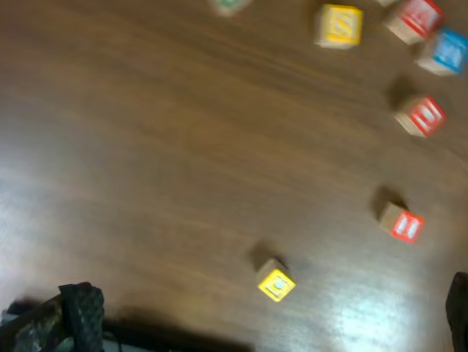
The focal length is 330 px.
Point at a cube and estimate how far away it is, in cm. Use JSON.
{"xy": [448, 47], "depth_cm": 32.4}
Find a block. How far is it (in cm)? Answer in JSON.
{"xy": [277, 284], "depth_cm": 36.4}
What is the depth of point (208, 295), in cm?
38.6
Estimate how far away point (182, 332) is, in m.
0.383
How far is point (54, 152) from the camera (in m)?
0.331
